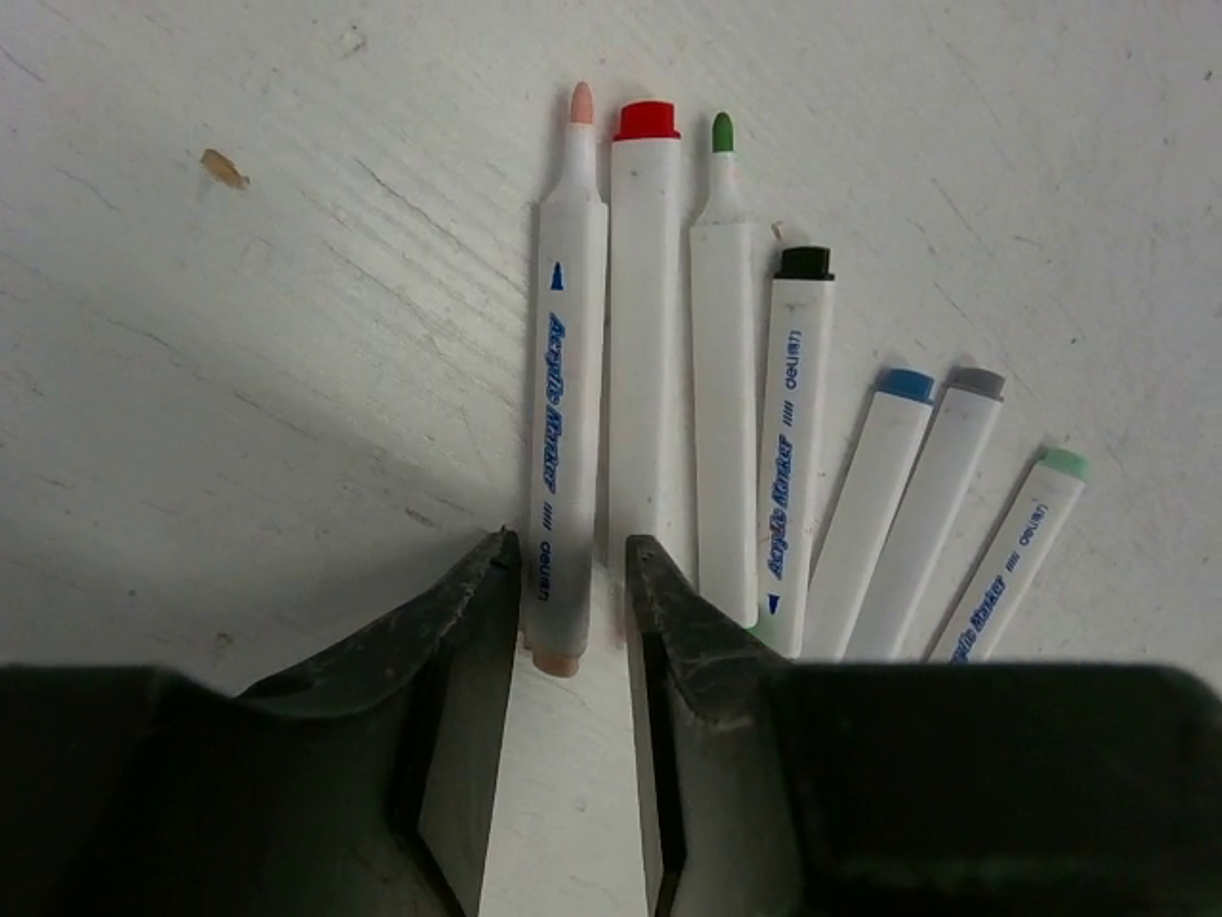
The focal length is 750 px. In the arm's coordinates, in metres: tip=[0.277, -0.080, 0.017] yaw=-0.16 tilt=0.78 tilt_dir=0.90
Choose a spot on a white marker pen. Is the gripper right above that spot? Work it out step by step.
White marker pen: pixel (804, 285)
Spot straight below the gripper: (570, 549)
Offset right in the picture ≈ 0.051 m
Offset up in the picture ≈ 0.052 m
Picture right, in the arm's axes = (cos(yaw), sin(yaw)) = (cos(-0.16), sin(-0.16)) = (0.987, -0.159)
Picture up, in the arm's axes = (-sin(yaw), cos(yaw)) = (0.159, 0.987)
Move = offset right × picture right + offset up × picture up = 0.051 × (0.987, -0.159) + 0.052 × (0.159, 0.987) = (0.059, 0.043) m
Target = tip + move = (0.277, -0.080) + (0.059, 0.043) = (0.336, -0.037) m
Distance to move = √(0.059² + 0.043²) = 0.073 m
Lined up (within 0.02 m)? 0.073 ≥ 0.02, so no
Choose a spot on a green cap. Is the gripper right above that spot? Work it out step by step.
Green cap: pixel (1058, 459)
Spot straight below the gripper: (570, 549)
Offset right in the picture ≈ 0.146 m
Offset up in the picture ≈ 0.005 m
Picture right, in the arm's axes = (cos(yaw), sin(yaw)) = (cos(-0.16), sin(-0.16)) = (0.987, -0.159)
Picture up, in the arm's axes = (-sin(yaw), cos(yaw)) = (0.159, 0.987)
Move = offset right × picture right + offset up × picture up = 0.146 × (0.987, -0.159) + 0.005 × (0.159, 0.987) = (0.145, -0.018) m
Target = tip + move = (0.277, -0.080) + (0.145, -0.018) = (0.422, -0.098) m
Distance to move = √(0.145² + (-0.018)²) = 0.146 m
Lined up (within 0.02 m)? 0.146 ≥ 0.02, so no
